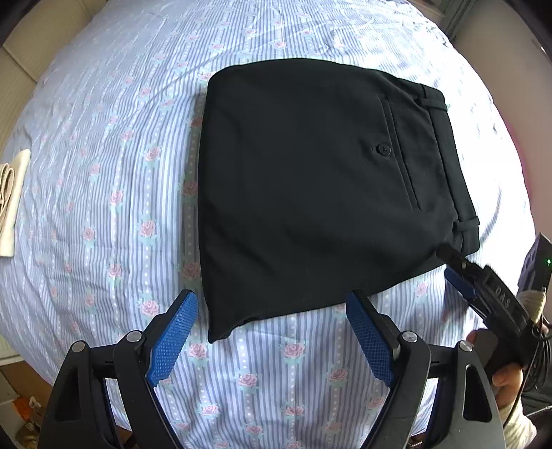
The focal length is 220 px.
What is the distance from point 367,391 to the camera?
216 mm

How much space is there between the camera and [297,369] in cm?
22.3

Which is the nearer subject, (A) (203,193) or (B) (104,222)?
(A) (203,193)

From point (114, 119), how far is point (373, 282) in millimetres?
419

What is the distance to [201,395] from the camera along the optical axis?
8.19 inches

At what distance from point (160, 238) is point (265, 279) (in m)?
0.14

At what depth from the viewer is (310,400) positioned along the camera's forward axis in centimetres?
21.6

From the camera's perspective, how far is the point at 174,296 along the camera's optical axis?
0.762 ft

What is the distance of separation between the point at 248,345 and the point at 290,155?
0.709 ft

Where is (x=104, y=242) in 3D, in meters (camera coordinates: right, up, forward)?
(-0.238, -0.023, 0.235)

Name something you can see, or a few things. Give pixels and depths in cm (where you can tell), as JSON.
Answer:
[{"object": "folded cream cloth", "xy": [6, 202]}, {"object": "bed", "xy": [114, 170], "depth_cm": 24.7}, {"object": "black pants", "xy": [321, 192], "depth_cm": 21.2}]

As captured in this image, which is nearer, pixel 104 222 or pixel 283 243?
pixel 283 243

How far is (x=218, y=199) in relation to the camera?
20.5cm

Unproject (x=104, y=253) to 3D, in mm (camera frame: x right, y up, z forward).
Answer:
(-238, -38, 233)

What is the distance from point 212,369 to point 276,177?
0.23m

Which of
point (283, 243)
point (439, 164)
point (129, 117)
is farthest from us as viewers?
point (129, 117)

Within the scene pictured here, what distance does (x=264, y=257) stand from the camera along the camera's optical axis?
0.20m

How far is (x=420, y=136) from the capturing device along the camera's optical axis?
0.760ft
